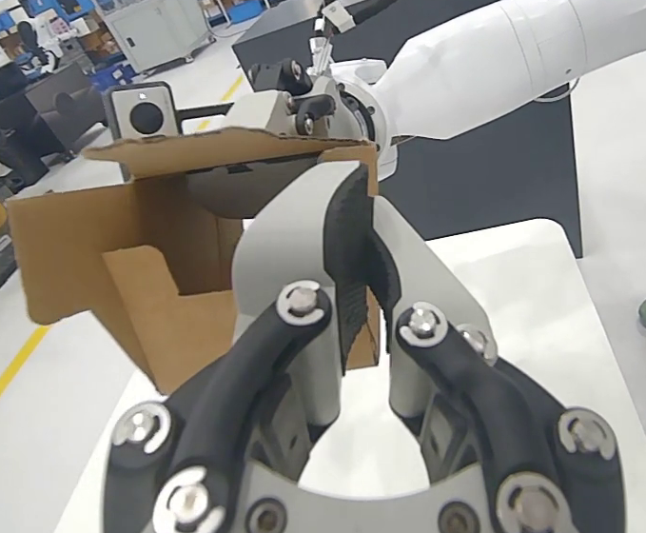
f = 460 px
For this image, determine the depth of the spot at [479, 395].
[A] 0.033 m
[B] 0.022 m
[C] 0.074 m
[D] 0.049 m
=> C
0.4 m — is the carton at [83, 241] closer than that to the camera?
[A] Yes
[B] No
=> A
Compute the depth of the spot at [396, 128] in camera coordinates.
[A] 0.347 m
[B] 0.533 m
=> A
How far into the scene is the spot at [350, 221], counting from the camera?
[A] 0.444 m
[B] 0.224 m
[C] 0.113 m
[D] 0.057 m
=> C
